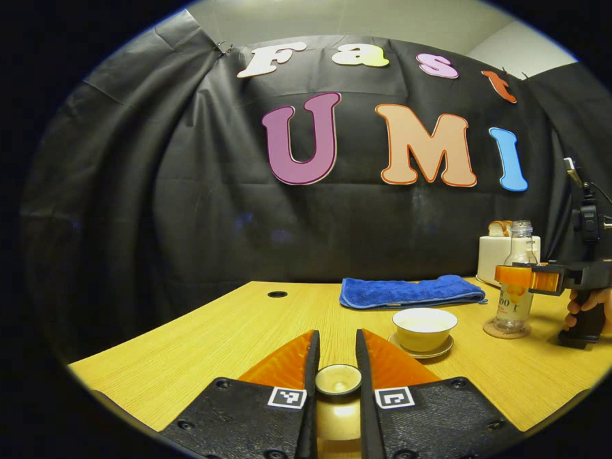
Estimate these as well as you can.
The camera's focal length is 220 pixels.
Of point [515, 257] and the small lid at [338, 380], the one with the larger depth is point [515, 257].
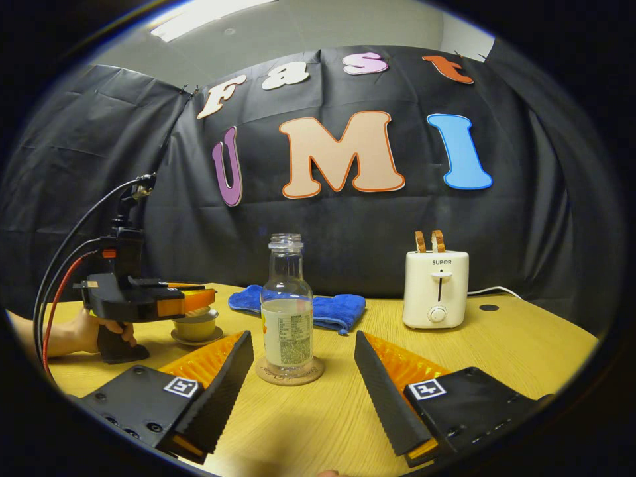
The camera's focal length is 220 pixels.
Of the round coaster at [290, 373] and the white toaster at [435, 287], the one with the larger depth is the white toaster.
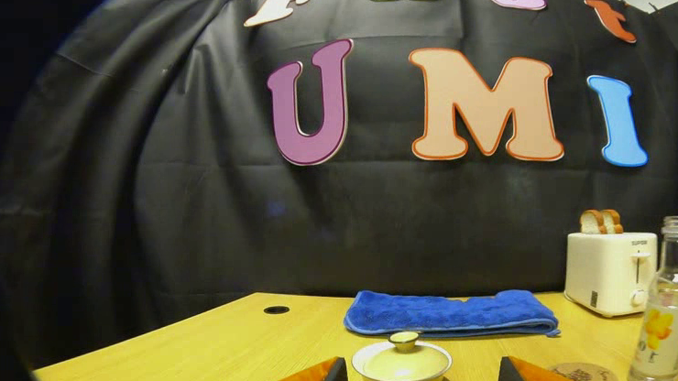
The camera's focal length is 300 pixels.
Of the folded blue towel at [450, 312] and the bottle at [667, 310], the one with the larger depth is the folded blue towel.
